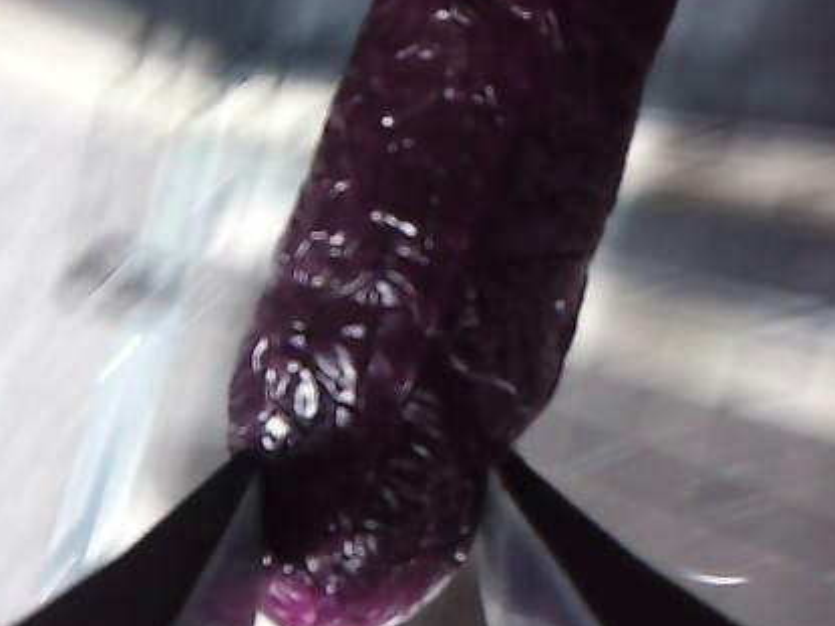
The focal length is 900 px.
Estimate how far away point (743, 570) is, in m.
0.206
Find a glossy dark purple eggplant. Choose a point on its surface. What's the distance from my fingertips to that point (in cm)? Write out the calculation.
Where the fingertips would meet: at (377, 469), depth ≈ 13.4 cm
Glossy dark purple eggplant: at (405, 349), depth ≈ 11.1 cm
Forward = object depth - fingertip depth = 11.1 - 13.4 = -2.3 cm
Right of the fingertips ≈ 0.3 cm
Down from the fingertips ≈ -1.9 cm
Total distance = sqrt(forward^2 + right^2 + down^2) = sqrt((-2.3)^2 + 0.3^2 + (-1.9)^2) = 3.0 cm
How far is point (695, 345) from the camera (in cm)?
22.0
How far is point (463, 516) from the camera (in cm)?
11.8
